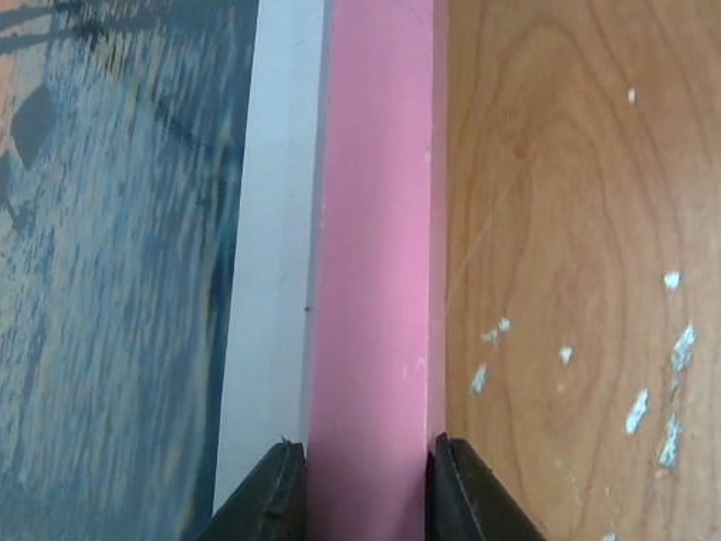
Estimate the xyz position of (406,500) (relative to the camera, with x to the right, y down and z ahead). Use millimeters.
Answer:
(7, 34, 82)

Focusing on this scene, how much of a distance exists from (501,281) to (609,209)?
0.032 m

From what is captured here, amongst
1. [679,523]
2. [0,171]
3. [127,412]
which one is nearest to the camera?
[679,523]

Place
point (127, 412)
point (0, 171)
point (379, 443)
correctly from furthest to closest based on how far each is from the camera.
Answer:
point (0, 171) > point (127, 412) > point (379, 443)

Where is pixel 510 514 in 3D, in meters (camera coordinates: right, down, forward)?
(0.018, 0.029, 0.066)

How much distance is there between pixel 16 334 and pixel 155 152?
0.206ft

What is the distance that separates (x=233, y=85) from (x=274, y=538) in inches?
4.79

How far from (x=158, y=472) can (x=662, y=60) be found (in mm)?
164

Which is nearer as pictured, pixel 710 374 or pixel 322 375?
pixel 322 375

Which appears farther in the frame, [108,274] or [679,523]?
[108,274]

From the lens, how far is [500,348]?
0.133m

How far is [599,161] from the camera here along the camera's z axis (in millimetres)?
138

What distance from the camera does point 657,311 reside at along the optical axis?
12.8cm

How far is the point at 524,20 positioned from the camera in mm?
151

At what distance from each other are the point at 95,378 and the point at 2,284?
4.2 centimetres

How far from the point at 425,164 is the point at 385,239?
0.015m

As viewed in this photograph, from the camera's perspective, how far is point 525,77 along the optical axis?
0.482ft

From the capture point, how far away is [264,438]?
13.2cm

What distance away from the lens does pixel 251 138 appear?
5.75 inches

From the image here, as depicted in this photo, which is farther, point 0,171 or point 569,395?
point 0,171

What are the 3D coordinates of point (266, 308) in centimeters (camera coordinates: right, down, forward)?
(-2.3, 0.9, 13.8)

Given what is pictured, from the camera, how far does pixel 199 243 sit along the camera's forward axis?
14.4 centimetres

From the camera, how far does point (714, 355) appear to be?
12.3 centimetres
